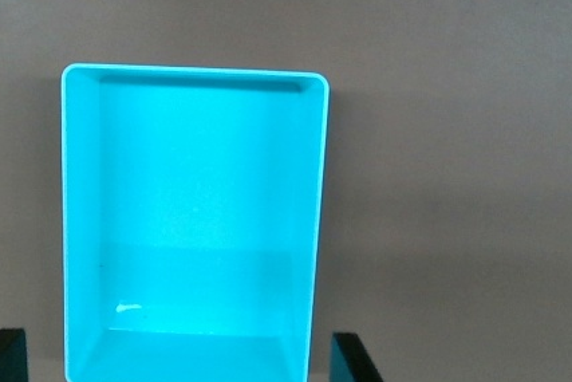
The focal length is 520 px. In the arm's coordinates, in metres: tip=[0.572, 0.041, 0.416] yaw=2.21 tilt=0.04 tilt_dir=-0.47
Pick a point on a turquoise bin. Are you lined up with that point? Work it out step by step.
Turquoise bin: pixel (194, 165)
Where the gripper would land: (216, 161)
Offset right in the image: about -0.024 m
Offset up in the image: about -0.004 m
Image right, in the arm's axes = (cos(yaw), sin(yaw)) = (cos(2.21), sin(2.21)) = (-0.597, 0.803)
Image up, in the arm's axes = (-sin(yaw), cos(yaw)) = (-0.803, -0.597)
Move = offset right * image right + offset up * image up = -0.024 * (-0.597, 0.803) + (-0.004) * (-0.803, -0.597) = (0.018, -0.017) m
Goal = tip + move = (0.572, 0.041) + (0.018, -0.017) = (0.590, 0.024) m
Distance to move = sqrt(0.018^2 + (-0.017)^2) = 0.025 m
Lined up (within 0.02 m)? 0.025 >= 0.02, so no
